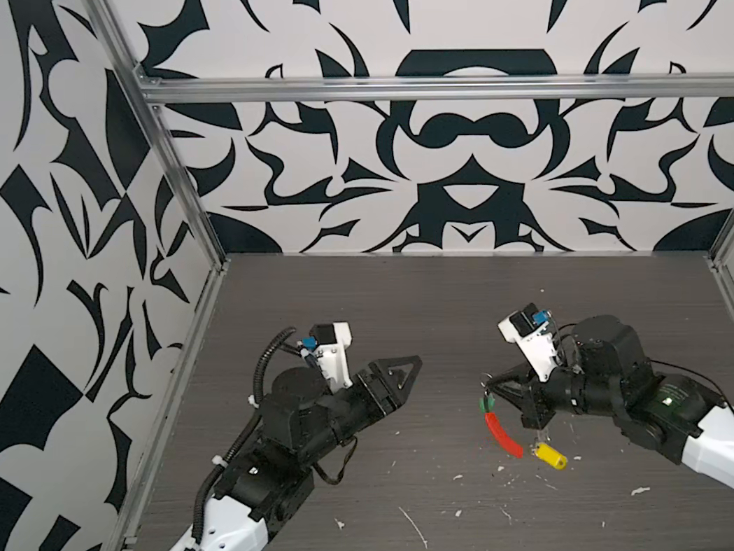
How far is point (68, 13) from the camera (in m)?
0.80
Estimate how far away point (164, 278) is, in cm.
106.6
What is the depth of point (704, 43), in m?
0.91
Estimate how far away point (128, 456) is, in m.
0.94
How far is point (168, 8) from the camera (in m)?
0.86
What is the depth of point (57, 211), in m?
0.78
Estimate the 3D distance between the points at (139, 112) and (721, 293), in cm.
125.0
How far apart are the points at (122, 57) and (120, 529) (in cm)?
79.4
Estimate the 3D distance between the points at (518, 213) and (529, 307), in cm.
57.1
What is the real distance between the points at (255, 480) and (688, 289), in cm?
101.3
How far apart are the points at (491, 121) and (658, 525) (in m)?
0.77
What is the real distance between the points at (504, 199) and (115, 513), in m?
0.94
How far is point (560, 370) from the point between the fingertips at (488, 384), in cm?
11.9
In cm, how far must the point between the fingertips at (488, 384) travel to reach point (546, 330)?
12.9
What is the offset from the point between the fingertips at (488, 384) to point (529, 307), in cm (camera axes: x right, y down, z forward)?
4.3, -10.8, -8.7
